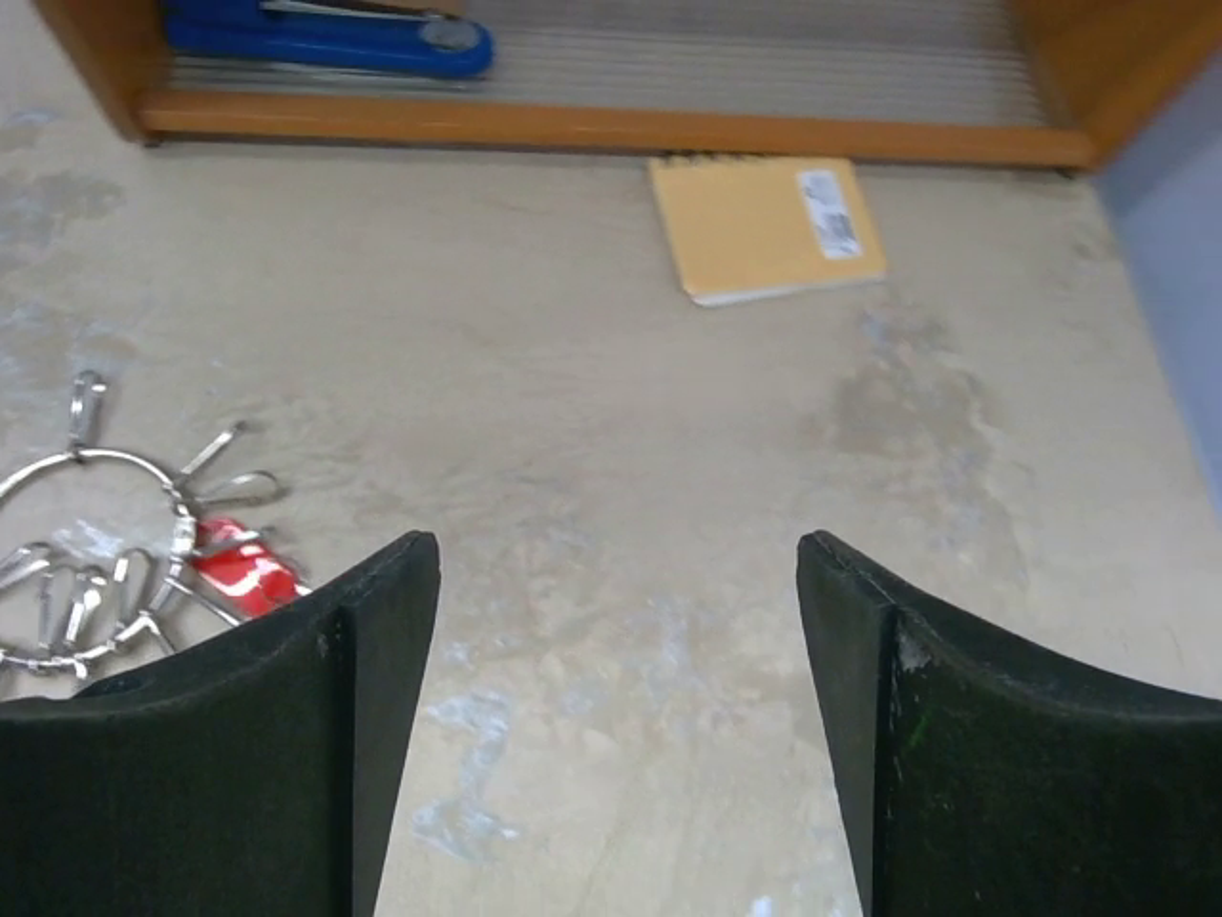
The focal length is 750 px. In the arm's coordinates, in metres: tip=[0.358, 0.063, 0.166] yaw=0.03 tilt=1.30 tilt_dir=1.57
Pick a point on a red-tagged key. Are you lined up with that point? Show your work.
Red-tagged key: pixel (249, 574)
Going straight down, the gripper lands at: (579, 664)
Offset right in the image ≈ -0.126 m
Offset up in the image ≈ 0.030 m
Image right, in the arm's axes = (cos(yaw), sin(yaw)) = (cos(0.03), sin(0.03)) = (1.000, 0.030)
Image up, in the arm's axes = (-sin(yaw), cos(yaw)) = (-0.030, 1.000)
Move = offset right × image right + offset up × image up = -0.126 × (1.000, 0.030) + 0.030 × (-0.030, 1.000) = (-0.127, 0.026) m
Target = tip + move = (0.358, 0.063) + (-0.127, 0.026) = (0.231, 0.089) m
Length of the move = √((-0.127)² + 0.026²) = 0.130 m
Lined up (within 0.02 m)? 0.130 ≥ 0.02, so no
